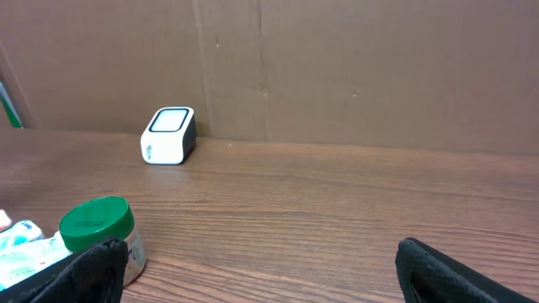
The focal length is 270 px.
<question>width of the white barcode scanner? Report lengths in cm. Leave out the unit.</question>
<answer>11.0</answer>
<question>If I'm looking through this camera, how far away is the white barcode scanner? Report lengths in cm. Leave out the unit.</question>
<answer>54.9</answer>
